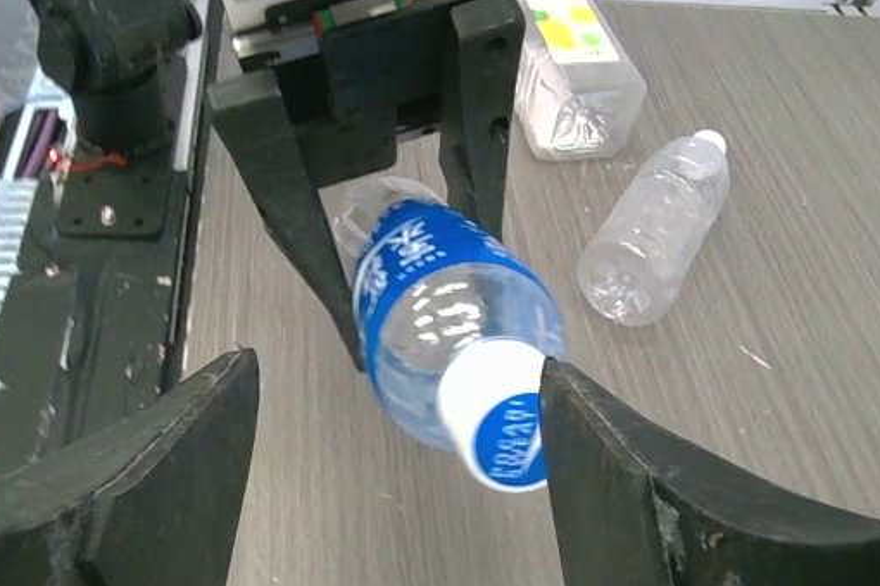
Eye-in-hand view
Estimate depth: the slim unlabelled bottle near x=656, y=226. 46.9 cm
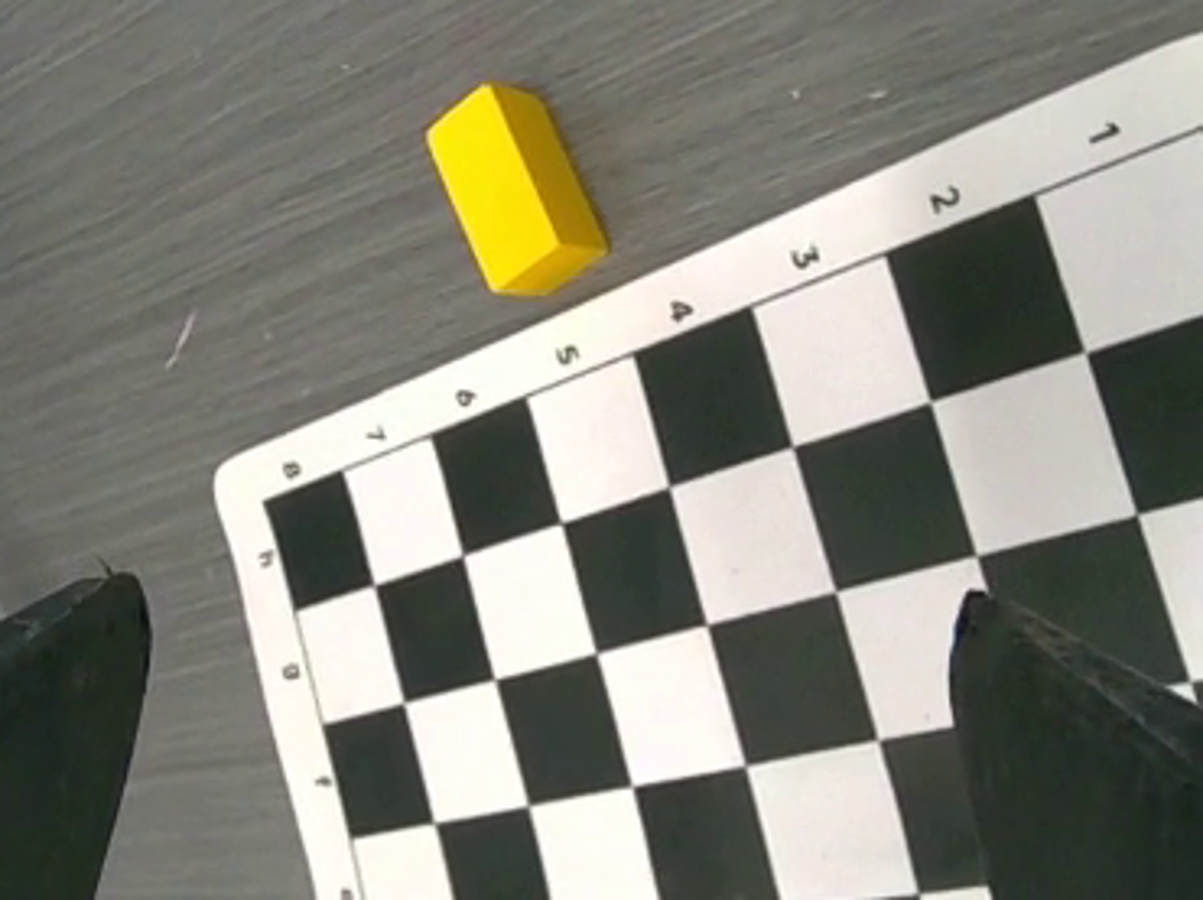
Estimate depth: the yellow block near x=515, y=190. 36.6 cm
